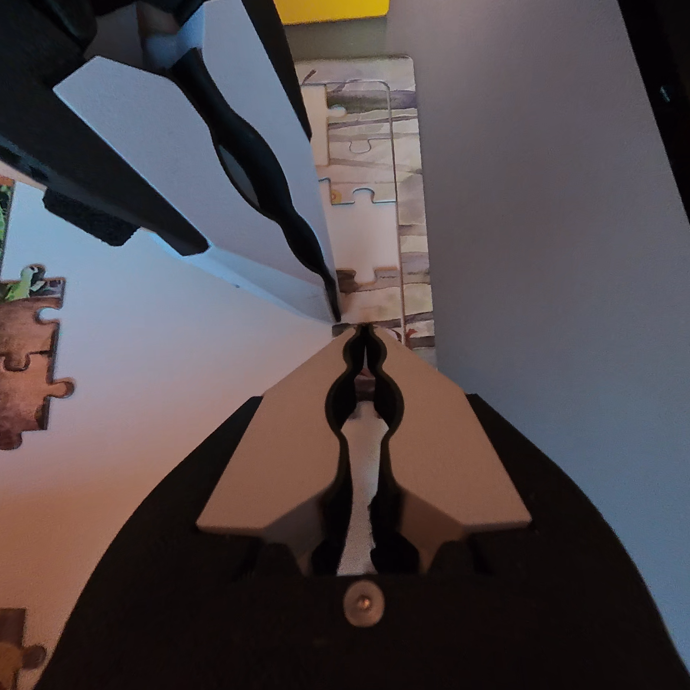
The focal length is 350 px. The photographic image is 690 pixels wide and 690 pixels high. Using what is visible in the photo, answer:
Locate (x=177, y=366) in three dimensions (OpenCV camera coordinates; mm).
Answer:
(-72, 10, 158)

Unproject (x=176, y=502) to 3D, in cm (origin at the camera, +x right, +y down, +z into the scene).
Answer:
(-3.3, 3.1, 7.0)

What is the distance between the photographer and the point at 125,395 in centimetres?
15.7

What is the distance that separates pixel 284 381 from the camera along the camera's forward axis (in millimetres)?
103

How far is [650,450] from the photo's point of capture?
13.3 cm

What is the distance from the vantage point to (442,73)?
182 millimetres

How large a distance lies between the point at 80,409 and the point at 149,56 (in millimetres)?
133

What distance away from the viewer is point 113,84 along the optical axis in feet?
0.269

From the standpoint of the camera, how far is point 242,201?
10.5 cm

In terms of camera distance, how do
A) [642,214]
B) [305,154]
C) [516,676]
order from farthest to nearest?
[642,214]
[305,154]
[516,676]

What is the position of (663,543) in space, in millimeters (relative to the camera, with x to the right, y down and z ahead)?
(126, 79, 125)

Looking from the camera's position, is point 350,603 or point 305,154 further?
point 305,154

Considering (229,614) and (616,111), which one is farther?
(616,111)

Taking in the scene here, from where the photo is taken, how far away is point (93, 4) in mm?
87

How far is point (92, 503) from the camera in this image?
14.8 centimetres

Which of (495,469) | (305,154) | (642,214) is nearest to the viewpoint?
(495,469)

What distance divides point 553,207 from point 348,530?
6.74 inches

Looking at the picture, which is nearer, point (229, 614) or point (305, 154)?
point (229, 614)

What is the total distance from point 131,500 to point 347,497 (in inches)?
4.55

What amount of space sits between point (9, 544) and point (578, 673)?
19.9cm

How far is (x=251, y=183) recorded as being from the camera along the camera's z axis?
0.127 meters

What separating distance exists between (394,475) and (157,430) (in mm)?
120

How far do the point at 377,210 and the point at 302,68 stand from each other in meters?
0.088
